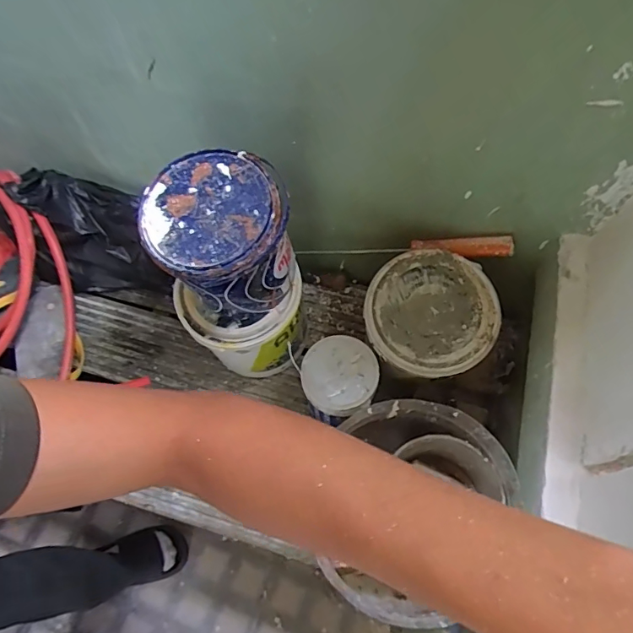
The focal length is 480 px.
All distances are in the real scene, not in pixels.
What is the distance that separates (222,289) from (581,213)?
17.85 inches

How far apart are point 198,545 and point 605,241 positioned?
3.575ft

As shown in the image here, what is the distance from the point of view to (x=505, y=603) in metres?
0.170

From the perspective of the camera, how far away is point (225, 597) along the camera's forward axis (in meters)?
1.131

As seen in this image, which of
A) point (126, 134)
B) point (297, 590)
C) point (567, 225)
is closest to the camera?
point (567, 225)

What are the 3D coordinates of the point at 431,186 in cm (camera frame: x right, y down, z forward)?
(15.3, -17.2, 63.4)

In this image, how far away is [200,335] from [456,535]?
1.668ft

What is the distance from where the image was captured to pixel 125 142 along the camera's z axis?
0.740 meters

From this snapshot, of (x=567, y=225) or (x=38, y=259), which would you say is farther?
(x=38, y=259)

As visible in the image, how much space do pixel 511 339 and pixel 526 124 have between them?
41.5 cm

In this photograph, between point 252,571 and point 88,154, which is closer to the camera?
point 88,154

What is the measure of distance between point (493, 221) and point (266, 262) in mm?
329

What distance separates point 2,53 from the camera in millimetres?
624

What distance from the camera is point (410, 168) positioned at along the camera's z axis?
618 millimetres

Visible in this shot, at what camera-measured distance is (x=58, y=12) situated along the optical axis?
0.570 m

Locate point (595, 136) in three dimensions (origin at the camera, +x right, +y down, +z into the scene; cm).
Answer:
(29.0, -18.7, 49.7)

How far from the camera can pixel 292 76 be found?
56.1cm

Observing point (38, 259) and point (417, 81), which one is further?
point (38, 259)

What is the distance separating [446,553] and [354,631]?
1.127 m

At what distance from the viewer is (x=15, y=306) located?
0.824 m

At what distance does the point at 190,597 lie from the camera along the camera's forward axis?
3.718 feet

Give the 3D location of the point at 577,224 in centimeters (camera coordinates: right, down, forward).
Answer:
(33.6, -11.9, 61.5)

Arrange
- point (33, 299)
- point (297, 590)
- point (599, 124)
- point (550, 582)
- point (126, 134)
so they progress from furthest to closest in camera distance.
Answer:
point (297, 590) > point (33, 299) > point (126, 134) > point (599, 124) > point (550, 582)
